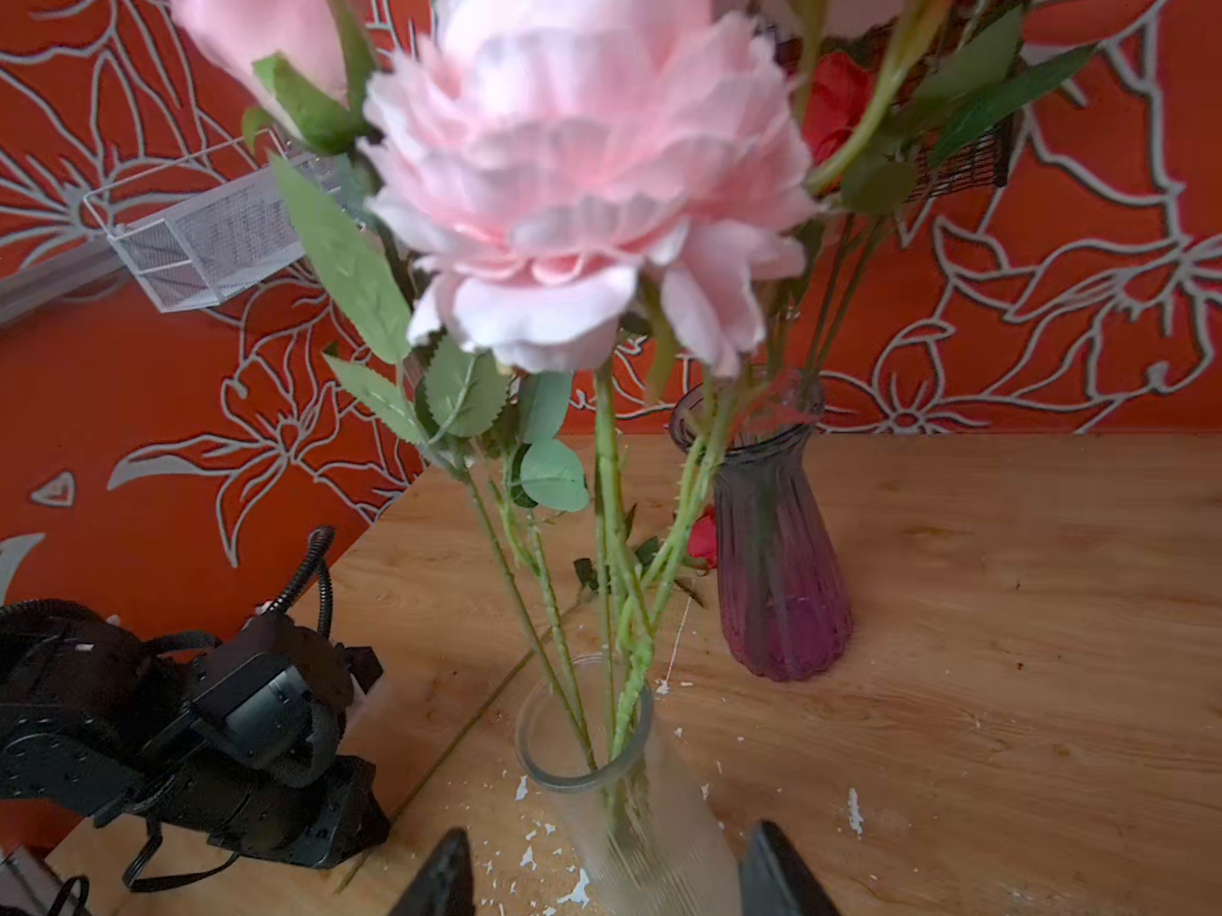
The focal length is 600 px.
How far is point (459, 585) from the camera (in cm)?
72.9
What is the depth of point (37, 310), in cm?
62.4
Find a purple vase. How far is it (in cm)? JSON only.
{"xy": [777, 580], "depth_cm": 43.4}
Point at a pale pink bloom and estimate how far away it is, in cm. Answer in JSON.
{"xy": [593, 155], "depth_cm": 8.1}
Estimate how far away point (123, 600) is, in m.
0.70
